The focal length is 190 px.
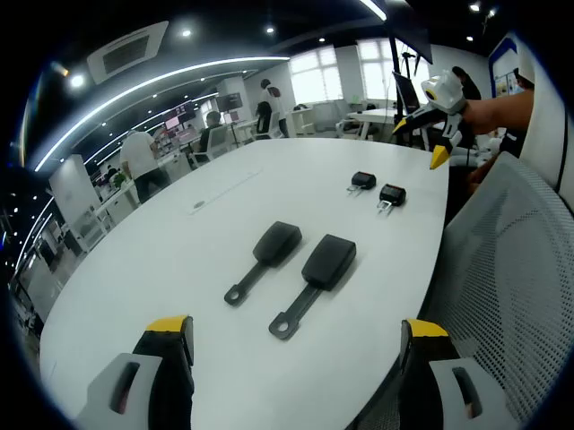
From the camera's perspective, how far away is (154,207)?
2.213ft

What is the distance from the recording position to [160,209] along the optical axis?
63.1 centimetres

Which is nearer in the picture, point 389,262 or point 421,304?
point 421,304

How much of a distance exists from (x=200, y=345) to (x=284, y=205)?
12.05 inches

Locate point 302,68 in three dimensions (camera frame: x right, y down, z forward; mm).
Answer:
(213, -4136, 3646)

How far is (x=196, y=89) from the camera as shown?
4.180 m

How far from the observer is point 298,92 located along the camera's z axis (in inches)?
164.85

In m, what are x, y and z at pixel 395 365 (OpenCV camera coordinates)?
(0.102, 0.140, 0.134)

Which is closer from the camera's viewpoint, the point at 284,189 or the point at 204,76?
the point at 284,189

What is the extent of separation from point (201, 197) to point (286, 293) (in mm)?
483

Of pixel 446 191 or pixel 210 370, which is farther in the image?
pixel 446 191

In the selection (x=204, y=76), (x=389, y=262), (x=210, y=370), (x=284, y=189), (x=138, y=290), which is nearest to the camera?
(x=210, y=370)

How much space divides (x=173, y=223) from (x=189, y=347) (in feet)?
1.692

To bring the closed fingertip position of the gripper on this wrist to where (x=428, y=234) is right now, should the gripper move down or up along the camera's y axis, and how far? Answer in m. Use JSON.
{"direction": "up", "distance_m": 0.048}

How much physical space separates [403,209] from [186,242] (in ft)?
1.507

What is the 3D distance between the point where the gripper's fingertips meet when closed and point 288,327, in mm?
100

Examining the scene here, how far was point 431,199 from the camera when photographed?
30.3 cm

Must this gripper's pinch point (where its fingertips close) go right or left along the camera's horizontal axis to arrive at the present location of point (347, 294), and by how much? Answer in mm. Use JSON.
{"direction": "right", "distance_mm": 61}

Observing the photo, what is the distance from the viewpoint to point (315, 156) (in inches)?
23.23

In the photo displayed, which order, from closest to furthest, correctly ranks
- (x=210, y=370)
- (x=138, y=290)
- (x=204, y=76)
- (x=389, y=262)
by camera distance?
1. (x=210, y=370)
2. (x=389, y=262)
3. (x=138, y=290)
4. (x=204, y=76)

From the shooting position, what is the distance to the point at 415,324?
0.079m

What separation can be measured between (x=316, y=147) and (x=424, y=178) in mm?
423

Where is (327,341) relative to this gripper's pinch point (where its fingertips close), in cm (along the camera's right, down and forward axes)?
(3.2, 6.4, 6.1)

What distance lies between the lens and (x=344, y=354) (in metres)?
0.161

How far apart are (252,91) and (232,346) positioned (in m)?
6.617

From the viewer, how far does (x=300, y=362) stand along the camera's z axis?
16.4cm

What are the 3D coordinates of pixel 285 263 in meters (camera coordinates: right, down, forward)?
(-0.013, 0.053, 0.276)
